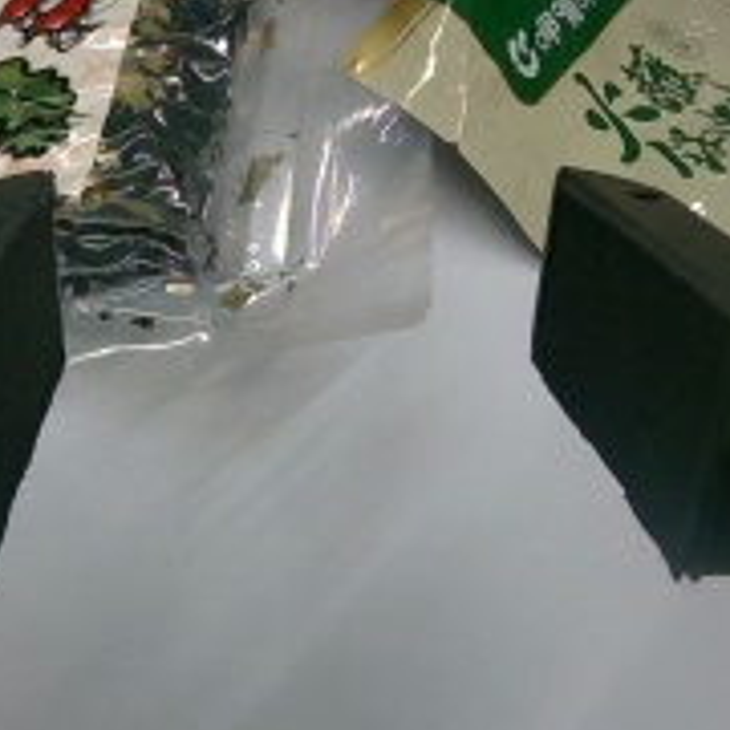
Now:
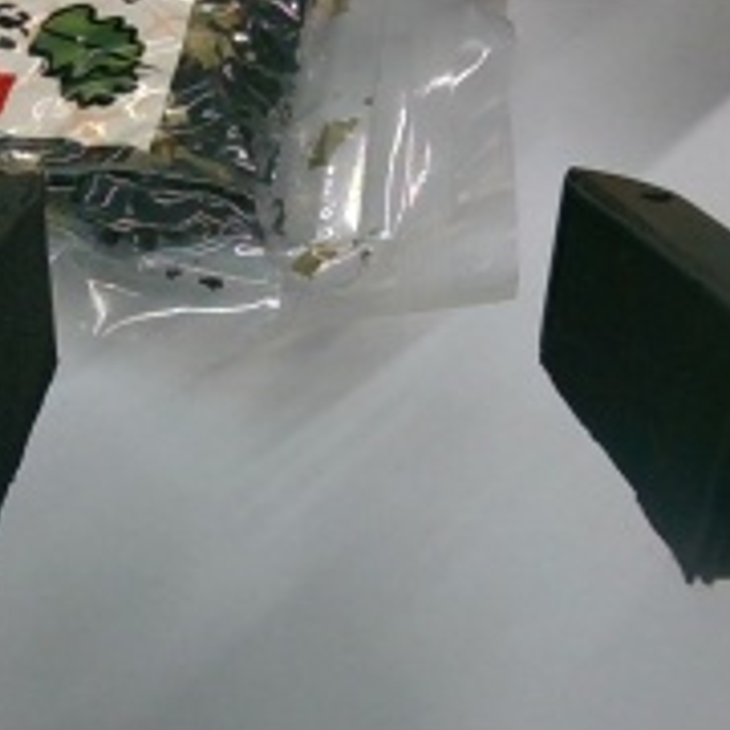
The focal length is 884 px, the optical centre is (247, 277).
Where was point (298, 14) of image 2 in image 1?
[227, 52]
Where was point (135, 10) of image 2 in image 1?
[68, 59]
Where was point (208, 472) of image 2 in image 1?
[148, 505]
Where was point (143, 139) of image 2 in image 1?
[76, 187]
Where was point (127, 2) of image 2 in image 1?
[60, 51]
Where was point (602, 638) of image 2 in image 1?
[531, 643]
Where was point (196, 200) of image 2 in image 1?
[126, 243]
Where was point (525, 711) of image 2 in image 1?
[456, 718]
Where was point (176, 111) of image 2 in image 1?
[107, 156]
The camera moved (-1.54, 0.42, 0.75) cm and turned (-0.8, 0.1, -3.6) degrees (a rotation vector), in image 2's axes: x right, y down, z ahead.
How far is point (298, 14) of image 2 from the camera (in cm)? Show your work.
In image 1: (227, 52)
Lens distortion: small
With the camera's turn undone = (227, 52) rotated by (0.8, -0.1, 3.6) degrees = (240, 38)
Disparity in x = 240 - 298 = -58 px
Pixels from centre = 240 - 247 = -7 px
Depth = (focal length * move right - pixels from centre * move ahead) / disparity = (884 * (-1.54) - (-7) * 0.75) / (-58) = (-1361.36 - (-5.25)) / (-58) = -1356.11 / (-58) = 23.4 cm
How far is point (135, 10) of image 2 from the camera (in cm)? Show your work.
In image 1: (68, 59)
Lens distortion: small
With the camera's turn undone = (68, 59) rotated by (0.8, -0.1, 3.6) degrees = (80, 35)
Disparity in x = 80 - 135 = -55 px
Pixels from centre = 80 - 247 = -167 px
Depth = (focal length * move right - pixels from centre * move ahead) / disparity = (884 * (-1.54) - (-167) * 0.75) / (-55) = (-1361.36 - (-125.25)) / (-55) = -1236.11 / (-55) = 22.5 cm
